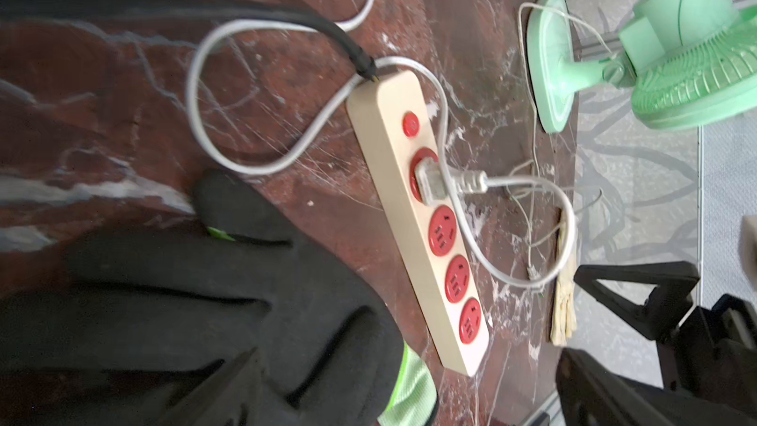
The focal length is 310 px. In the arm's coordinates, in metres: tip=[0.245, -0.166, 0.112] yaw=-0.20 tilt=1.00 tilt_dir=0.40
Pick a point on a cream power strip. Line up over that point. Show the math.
Cream power strip: pixel (385, 105)
Where the gripper would land: (270, 308)
Offset right in the image ≈ 0.064 m
Offset up in the image ≈ 0.100 m
Image right, in the arm's axes = (cos(yaw), sin(yaw)) = (cos(-0.20), sin(-0.20)) = (0.980, -0.199)
Image up, in the arm's axes = (-sin(yaw), cos(yaw)) = (0.199, 0.980)
Move = offset right × image right + offset up × image up = 0.064 × (0.980, -0.199) + 0.100 × (0.199, 0.980) = (0.083, 0.085) m
Target = tip + move = (0.245, -0.166) + (0.083, 0.085) = (0.328, -0.081) m
Length of the move = √(0.083² + 0.085²) = 0.119 m
Lined up already (within 0.02 m)? 0.119 ≥ 0.02, so no
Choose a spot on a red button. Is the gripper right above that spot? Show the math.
Red button: pixel (410, 121)
Where the gripper would land: (270, 308)
Offset right in the image ≈ 0.086 m
Offset up in the image ≈ 0.095 m
Image right, in the arm's axes = (cos(yaw), sin(yaw)) = (cos(-0.20), sin(-0.20)) = (0.980, -0.199)
Image up, in the arm's axes = (-sin(yaw), cos(yaw)) = (0.199, 0.980)
Move = offset right × image right + offset up × image up = 0.086 × (0.980, -0.199) + 0.095 × (0.199, 0.980) = (0.103, 0.076) m
Target = tip + move = (0.245, -0.166) + (0.103, 0.076) = (0.348, -0.090) m
Length of the move = √(0.103² + 0.076²) = 0.128 m
Lined up (within 0.02 m)? 0.128 ≥ 0.02, so no
